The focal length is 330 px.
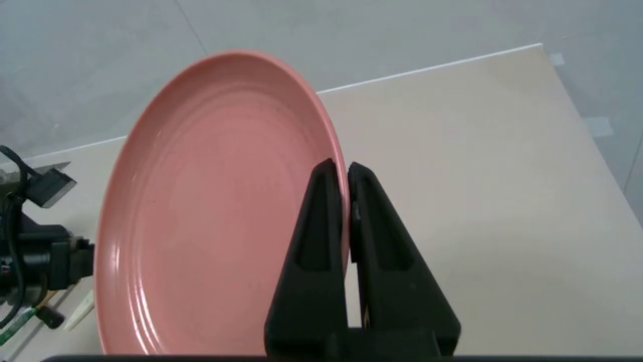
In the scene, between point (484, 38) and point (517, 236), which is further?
point (484, 38)

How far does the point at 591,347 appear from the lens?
0.221 meters

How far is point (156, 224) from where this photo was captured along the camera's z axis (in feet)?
0.606

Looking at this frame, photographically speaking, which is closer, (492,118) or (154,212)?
(154,212)

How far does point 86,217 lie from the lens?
65.6cm

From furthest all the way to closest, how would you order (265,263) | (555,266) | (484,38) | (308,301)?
(484,38), (555,266), (265,263), (308,301)

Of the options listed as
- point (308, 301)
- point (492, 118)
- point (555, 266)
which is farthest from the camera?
point (492, 118)

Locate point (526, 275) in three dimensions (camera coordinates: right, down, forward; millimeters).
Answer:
(174, 78, 270)

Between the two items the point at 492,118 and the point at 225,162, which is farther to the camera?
the point at 492,118

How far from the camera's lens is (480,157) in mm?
385

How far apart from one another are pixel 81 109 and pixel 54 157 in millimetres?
252

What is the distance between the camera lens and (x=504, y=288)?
0.269 meters

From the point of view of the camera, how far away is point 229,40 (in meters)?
0.679

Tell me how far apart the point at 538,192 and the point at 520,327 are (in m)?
0.142

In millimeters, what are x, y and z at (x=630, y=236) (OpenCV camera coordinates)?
(254, 44, 262)

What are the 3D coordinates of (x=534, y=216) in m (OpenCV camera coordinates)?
(0.204, 0.033, 0.305)

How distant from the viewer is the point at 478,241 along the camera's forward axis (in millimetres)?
308

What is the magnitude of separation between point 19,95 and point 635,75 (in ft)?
4.661

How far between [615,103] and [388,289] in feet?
2.327

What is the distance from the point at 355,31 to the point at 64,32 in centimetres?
66.4

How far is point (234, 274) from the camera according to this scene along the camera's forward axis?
153 millimetres

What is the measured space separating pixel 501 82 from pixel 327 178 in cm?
47.4

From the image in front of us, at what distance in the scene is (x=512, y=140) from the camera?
386mm
